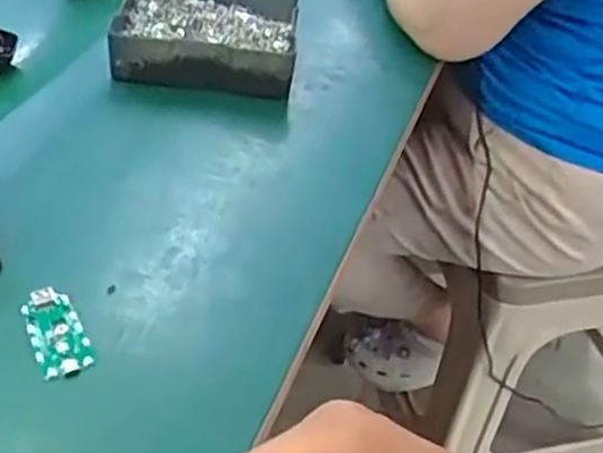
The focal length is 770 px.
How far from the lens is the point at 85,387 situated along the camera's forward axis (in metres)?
0.435

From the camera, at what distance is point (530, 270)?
34.43 inches

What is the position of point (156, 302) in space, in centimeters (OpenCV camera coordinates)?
(-9.3, 4.9, 48.8)

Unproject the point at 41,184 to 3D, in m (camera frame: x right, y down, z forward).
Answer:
(-0.185, -0.030, 0.536)

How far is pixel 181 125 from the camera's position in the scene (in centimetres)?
62.9

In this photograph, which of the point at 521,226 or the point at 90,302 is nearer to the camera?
the point at 90,302

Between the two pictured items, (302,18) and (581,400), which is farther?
(581,400)

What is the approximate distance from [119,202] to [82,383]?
14.9cm

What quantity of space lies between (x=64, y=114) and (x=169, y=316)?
231mm

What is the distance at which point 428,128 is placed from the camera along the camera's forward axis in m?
0.855

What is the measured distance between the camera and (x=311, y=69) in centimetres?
73.0

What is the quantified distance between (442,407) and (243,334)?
757 mm

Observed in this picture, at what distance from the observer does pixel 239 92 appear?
67.3 cm

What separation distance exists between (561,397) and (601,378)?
0.245 ft

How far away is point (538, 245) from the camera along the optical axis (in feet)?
2.759

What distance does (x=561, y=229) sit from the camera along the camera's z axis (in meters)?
0.827

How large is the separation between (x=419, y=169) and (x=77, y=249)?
18.38 inches

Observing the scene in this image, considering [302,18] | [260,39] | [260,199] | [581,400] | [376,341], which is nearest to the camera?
[260,199]

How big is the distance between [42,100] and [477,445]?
0.715 metres

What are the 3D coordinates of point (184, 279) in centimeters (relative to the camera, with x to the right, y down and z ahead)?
(-7.8, 3.5, 50.7)

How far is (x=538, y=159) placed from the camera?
81.6 cm

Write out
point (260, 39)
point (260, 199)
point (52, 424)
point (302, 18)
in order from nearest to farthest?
1. point (52, 424)
2. point (260, 199)
3. point (260, 39)
4. point (302, 18)
